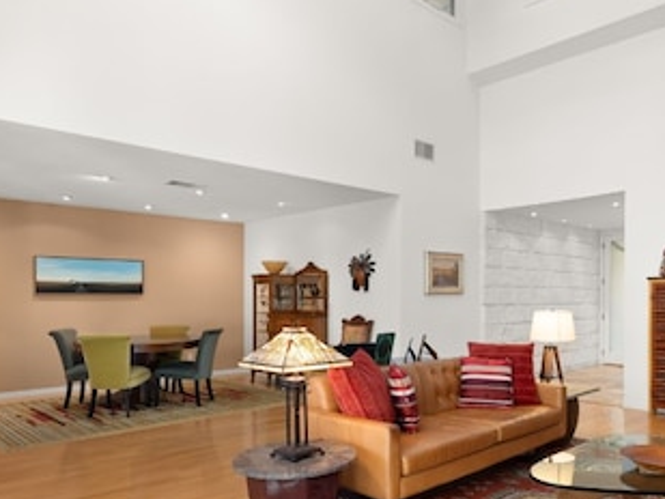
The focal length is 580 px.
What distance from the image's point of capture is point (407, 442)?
323 centimetres

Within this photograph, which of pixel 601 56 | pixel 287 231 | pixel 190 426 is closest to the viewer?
pixel 190 426

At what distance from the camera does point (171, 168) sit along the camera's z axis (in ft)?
19.9

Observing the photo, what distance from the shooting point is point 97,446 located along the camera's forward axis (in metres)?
5.08

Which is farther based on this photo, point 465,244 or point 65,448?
point 465,244

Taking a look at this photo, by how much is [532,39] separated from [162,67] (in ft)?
14.7

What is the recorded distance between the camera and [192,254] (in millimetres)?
9556

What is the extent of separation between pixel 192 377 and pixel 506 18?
6.02 m

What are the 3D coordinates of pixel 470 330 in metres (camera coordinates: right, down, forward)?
(1.96, 1.14, 7.80)

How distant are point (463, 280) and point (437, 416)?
13.1 ft

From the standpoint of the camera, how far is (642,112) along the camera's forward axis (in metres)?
6.34

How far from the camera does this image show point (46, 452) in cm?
493

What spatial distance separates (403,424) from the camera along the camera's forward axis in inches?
137

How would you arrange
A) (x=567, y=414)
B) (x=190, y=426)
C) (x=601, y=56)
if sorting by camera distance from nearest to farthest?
(x=567, y=414) → (x=190, y=426) → (x=601, y=56)

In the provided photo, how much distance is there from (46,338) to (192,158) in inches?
162

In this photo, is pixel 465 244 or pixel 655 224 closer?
pixel 655 224

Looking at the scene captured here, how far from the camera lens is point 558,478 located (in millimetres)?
2517

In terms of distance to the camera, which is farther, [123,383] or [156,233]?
[156,233]

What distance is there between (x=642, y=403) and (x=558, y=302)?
3.00 metres

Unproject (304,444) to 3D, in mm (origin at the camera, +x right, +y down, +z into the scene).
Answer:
(-136, 1061, 3076)

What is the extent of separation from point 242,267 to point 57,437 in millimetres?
4963

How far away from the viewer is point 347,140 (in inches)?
263

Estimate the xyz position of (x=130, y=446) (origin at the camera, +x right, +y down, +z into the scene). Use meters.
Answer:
(-1.69, 1.70, 5.04)
